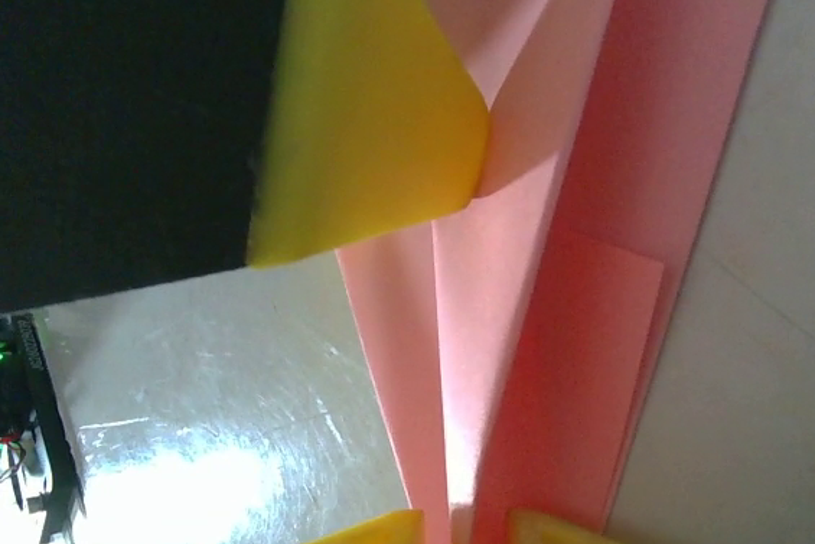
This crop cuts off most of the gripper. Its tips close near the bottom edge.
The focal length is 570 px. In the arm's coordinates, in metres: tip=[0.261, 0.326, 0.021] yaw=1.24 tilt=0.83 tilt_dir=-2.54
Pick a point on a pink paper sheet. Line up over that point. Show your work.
Pink paper sheet: pixel (440, 297)
Where the gripper would land: (470, 535)
Error right in the image ~ -0.007 m
Error up in the image ~ 0.040 m
Image right, in the arm's axes = (cos(yaw), sin(yaw)) = (cos(1.24), sin(1.24)) = (0.325, 0.946)
Image up, in the arm's axes = (-sin(yaw), cos(yaw)) = (-0.946, 0.325)
Move = error right * image right + error up * image up = -0.007 * (0.325, 0.946) + 0.040 * (-0.946, 0.325) = (-0.040, 0.006) m
Target = tip + move = (0.261, 0.326) + (-0.040, 0.006) = (0.221, 0.332) m
Distance to move = sqrt((-0.040)**2 + 0.006**2) = 0.040 m
Lined up before moving (within 0.02 m)? 0.040 >= 0.02, so no
